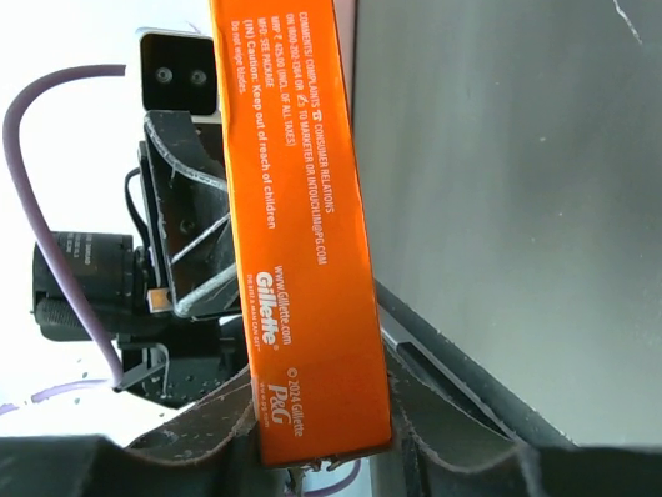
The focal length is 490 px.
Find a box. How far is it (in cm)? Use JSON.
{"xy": [305, 271], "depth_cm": 8.9}
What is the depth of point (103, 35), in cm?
57.4
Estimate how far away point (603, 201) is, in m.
0.217
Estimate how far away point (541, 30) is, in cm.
24.4
